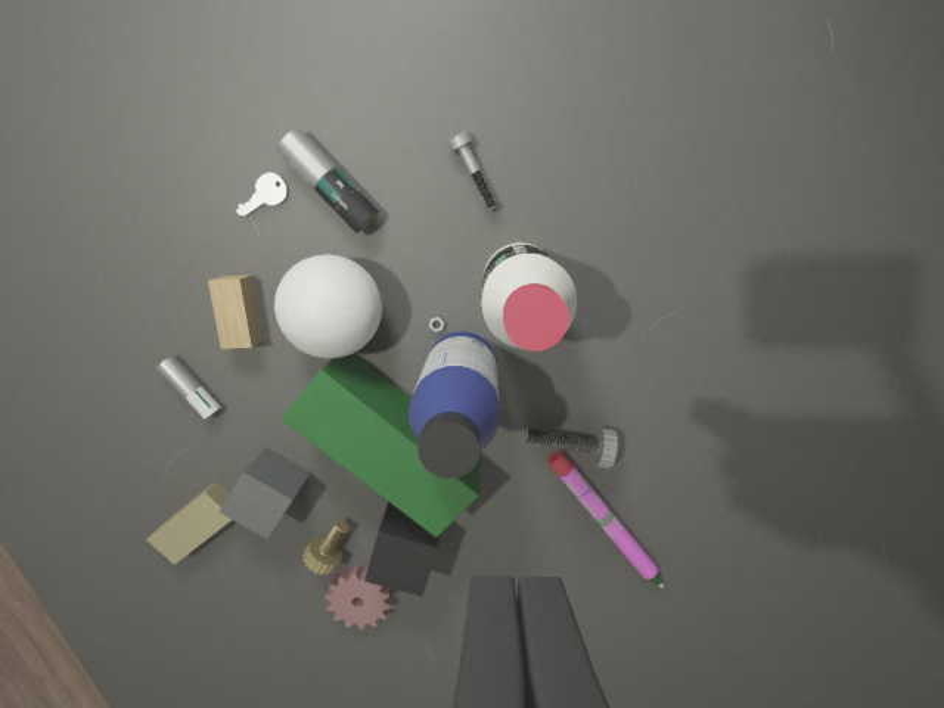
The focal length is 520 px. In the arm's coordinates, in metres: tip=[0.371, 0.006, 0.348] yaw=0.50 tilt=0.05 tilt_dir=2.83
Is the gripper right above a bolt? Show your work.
Bolt: pixel (471, 165)
Where the gripper would land: (495, 311)
Offset right in the image ≈ -0.018 m
Offset up in the image ≈ 0.096 m
Image right, in the arm's axes = (cos(yaw), sin(yaw)) = (cos(0.50), sin(0.50)) = (0.878, 0.479)
Image up, in the arm's axes = (-sin(yaw), cos(yaw)) = (-0.479, 0.878)
Move = offset right × image right + offset up × image up = -0.018 × (0.878, 0.479) + 0.096 × (-0.479, 0.878) = (-0.062, 0.076) m
New position = tip + move = (0.371, 0.006) + (-0.062, 0.076) = (0.309, 0.082) m
Length of the move = √((-0.062)² + 0.076²) = 0.098 m
Lined up (within 0.02 m)? 0.098 ≥ 0.02, so no
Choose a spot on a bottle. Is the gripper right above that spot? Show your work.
Bottle: pixel (456, 404)
Where the gripper would land: (495, 311)
Offset right in the image ≈ -0.021 m
Offset up in the image ≈ -0.025 m
Image right, in the arm's axes = (cos(yaw), sin(yaw)) = (cos(0.50), sin(0.50)) = (0.878, 0.479)
Image up, in the arm's axes = (-sin(yaw), cos(yaw)) = (-0.479, 0.878)
Move = offset right × image right + offset up × image up = -0.021 × (0.878, 0.479) + (-0.025) × (-0.479, 0.878) = (-0.006, -0.032) m
New position = tip + move = (0.371, 0.006) + (-0.006, -0.032) = (0.365, -0.026) m
Length of the move = √((-0.006)² + (-0.032)²) = 0.033 m
Lined up (within 0.02 m)? 0.033 ≥ 0.02, so no
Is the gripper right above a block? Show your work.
Block: pixel (378, 441)
Where the gripper would land: (495, 311)
Offset right in the image ≈ -0.073 m
Offset up in the image ≈ -0.076 m
Image right, in the arm's axes = (cos(yaw), sin(yaw)) = (cos(0.50), sin(0.50)) = (0.878, 0.479)
Image up, in the arm's axes = (-sin(yaw), cos(yaw)) = (-0.479, 0.878)
Move = offset right × image right + offset up × image up = -0.073 × (0.878, 0.479) + (-0.076) × (-0.479, 0.878) = (-0.028, -0.102) m
New position = tip + move = (0.371, 0.006) + (-0.028, -0.102) = (0.343, -0.096) m
Length of the move = √((-0.028)² + (-0.102)²) = 0.106 m
Lined up (within 0.02 m)? 0.106 ≥ 0.02, so no
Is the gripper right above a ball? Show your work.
Ball: pixel (328, 306)
Where the gripper would land: (495, 311)
Offset right in the image ≈ -0.099 m
Offset up in the image ≈ 0.014 m
Image right, in the arm's axes = (cos(yaw), sin(yaw)) = (cos(0.50), sin(0.50)) = (0.878, 0.479)
Image up, in the arm's axes = (-sin(yaw), cos(yaw)) = (-0.479, 0.878)
Move = offset right × image right + offset up × image up = -0.099 × (0.878, 0.479) + 0.014 × (-0.479, 0.878) = (-0.094, -0.035) m
New position = tip + move = (0.371, 0.006) + (-0.094, -0.035) = (0.277, -0.029) m
Length of the move = √((-0.094)² + (-0.035)²) = 0.100 m
Lined up (within 0.02 m)? 0.100 ≥ 0.02, so no
